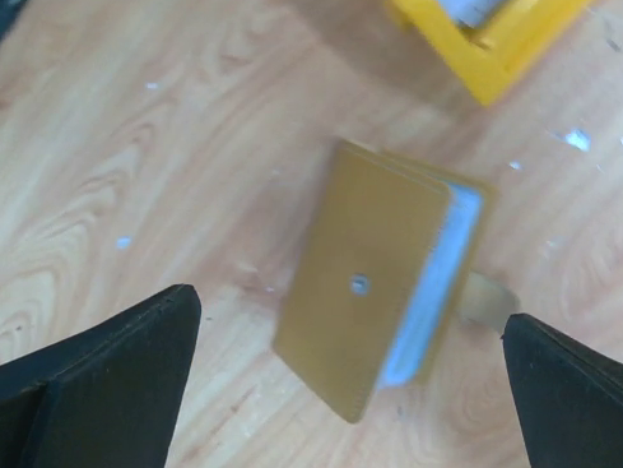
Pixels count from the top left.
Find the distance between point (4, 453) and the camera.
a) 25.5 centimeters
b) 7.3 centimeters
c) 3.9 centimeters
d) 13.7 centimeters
b
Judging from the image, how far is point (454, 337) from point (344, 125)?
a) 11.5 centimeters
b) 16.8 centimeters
a
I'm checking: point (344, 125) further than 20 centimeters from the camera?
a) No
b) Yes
b
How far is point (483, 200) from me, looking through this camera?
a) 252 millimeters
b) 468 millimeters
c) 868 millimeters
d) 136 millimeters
a
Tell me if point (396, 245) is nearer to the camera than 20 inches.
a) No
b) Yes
b
